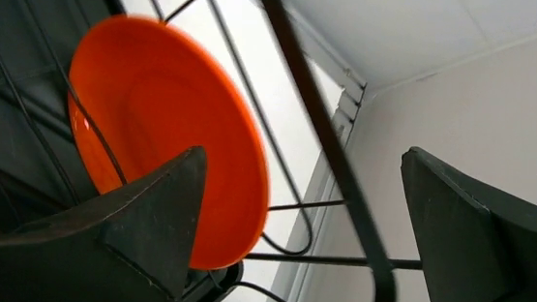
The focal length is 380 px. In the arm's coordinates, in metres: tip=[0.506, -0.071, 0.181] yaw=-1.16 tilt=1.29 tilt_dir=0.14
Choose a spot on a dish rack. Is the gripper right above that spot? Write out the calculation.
Dish rack: at (57, 185)
Spot straight below the gripper: (141, 192)
Gap right in the picture ≈ -0.052 m
Gap up in the picture ≈ 0.002 m
Picture right, in the arm's axes = (cos(yaw), sin(yaw)) = (cos(-1.16), sin(-1.16)) = (0.399, -0.917)
Picture up, in the arm's axes = (-sin(yaw), cos(yaw)) = (0.917, 0.399)
Move = gap right · picture right + gap up · picture up = -0.052 · (0.399, -0.917) + 0.002 · (0.917, 0.399) = (-0.019, 0.048) m
Goal = tip + move = (0.506, -0.071) + (-0.019, 0.048) = (0.487, -0.023) m
Length of the move = √((-0.019)² + 0.048²) = 0.052 m
Lined up (within 0.02 m)? 0.052 ≥ 0.02, so no
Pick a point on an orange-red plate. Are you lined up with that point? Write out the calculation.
Orange-red plate: at (159, 97)
Spot straight below the gripper: (141, 192)
Gap right in the picture ≈ -0.021 m (measured in the arm's xy plane; from this camera angle, the point appears right of the landing spot)
Gap up in the picture ≈ 0.049 m
Picture right, in the arm's axes = (cos(yaw), sin(yaw)) = (cos(-1.16), sin(-1.16)) = (0.399, -0.917)
Picture up, in the arm's axes = (-sin(yaw), cos(yaw)) = (0.917, 0.399)
Move = gap right · picture right + gap up · picture up = -0.021 · (0.399, -0.917) + 0.049 · (0.917, 0.399) = (0.037, 0.039) m
Goal = tip + move = (0.506, -0.071) + (0.037, 0.039) = (0.543, -0.032) m
Length of the move = √(0.037² + 0.039²) = 0.054 m
Lined up (within 0.02 m)? 0.054 ≥ 0.02, so no
